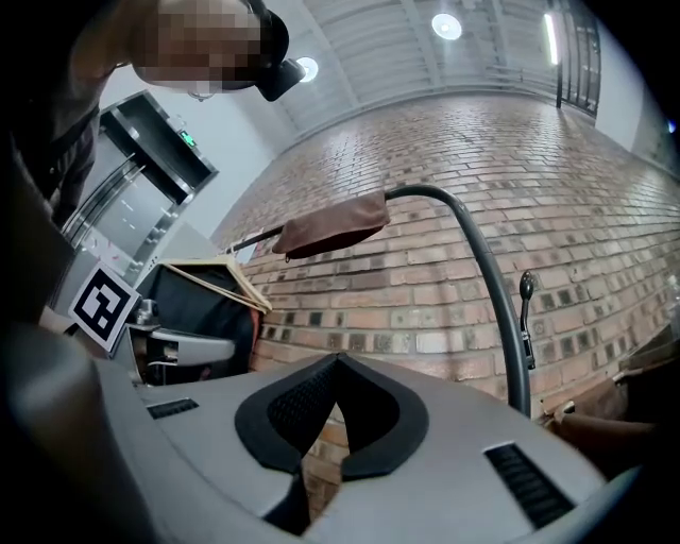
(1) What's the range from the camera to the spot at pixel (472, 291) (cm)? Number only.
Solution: 34.0
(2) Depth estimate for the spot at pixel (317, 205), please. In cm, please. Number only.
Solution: 88.2
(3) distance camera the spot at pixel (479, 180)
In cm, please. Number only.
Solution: 49.5
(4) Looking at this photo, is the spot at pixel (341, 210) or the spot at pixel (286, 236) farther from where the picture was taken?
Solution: spot at pixel (286, 236)
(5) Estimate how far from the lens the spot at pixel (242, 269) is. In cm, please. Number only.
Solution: 88.5
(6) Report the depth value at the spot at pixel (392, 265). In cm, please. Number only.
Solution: 48.1
